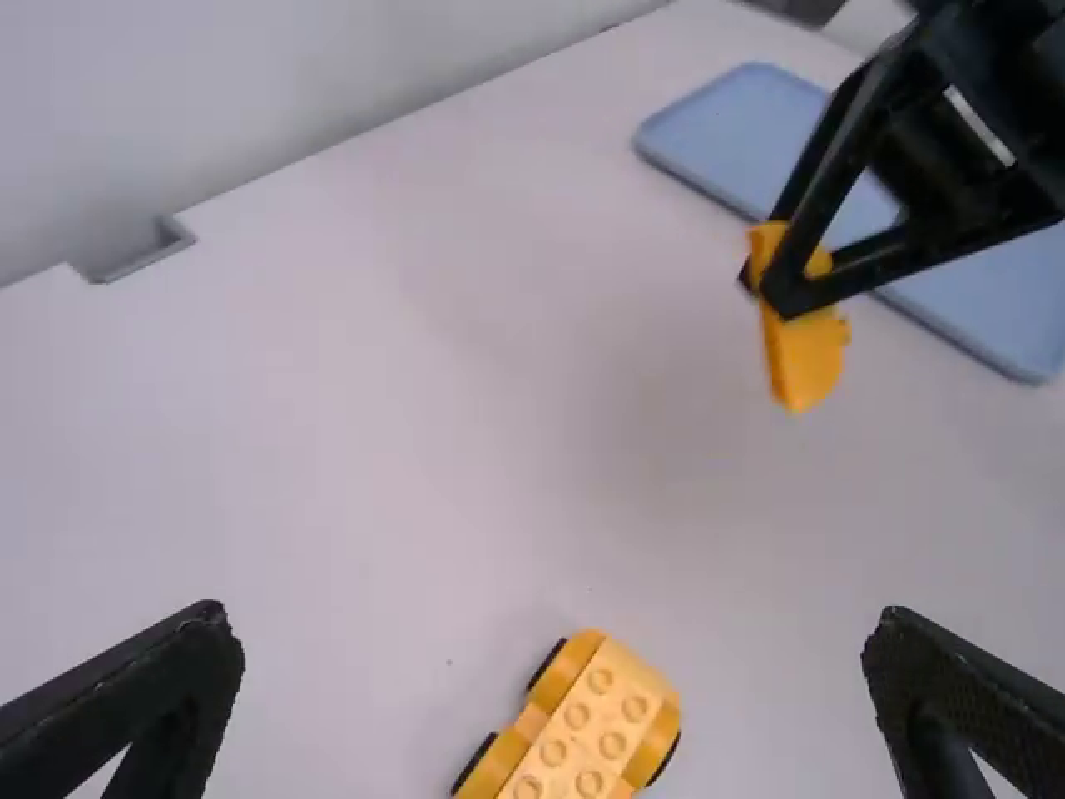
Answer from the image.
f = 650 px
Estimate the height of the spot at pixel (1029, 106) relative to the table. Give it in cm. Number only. 23.3
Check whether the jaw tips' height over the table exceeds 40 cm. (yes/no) no
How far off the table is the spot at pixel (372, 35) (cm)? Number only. 5.8
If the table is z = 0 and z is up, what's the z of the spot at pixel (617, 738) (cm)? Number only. 4.0
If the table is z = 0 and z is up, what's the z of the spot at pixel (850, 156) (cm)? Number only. 20.9
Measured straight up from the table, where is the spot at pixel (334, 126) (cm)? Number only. 0.0
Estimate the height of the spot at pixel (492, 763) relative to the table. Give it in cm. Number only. 3.1
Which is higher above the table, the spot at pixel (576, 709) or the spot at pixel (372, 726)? spot at pixel (576, 709)
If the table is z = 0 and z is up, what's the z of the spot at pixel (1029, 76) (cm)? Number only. 23.8
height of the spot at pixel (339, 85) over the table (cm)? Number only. 3.0
